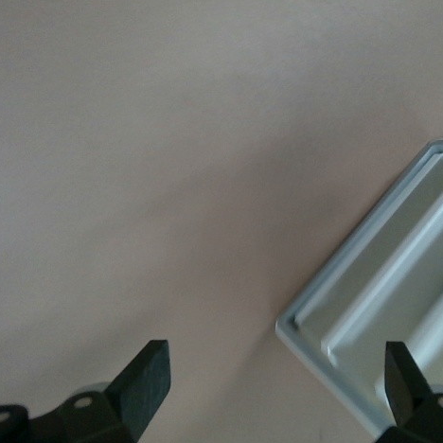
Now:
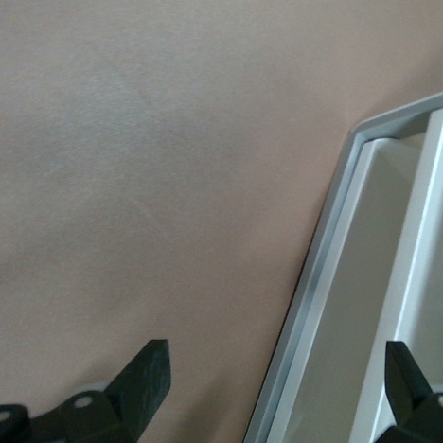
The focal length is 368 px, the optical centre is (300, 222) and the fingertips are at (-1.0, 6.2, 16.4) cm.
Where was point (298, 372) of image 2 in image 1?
[339, 273]
